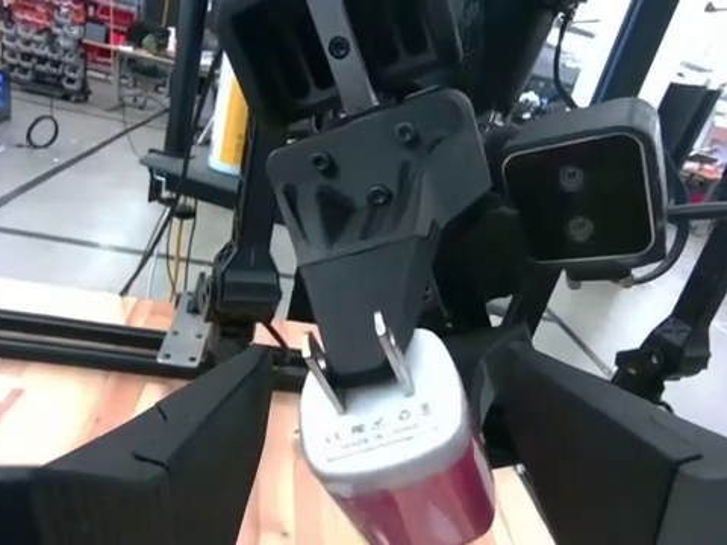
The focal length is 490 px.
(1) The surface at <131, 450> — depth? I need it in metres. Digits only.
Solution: 0.06
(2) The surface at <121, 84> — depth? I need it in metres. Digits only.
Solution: 5.38
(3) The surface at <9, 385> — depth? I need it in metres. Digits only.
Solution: 0.51
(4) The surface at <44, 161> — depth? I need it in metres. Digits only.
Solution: 3.73
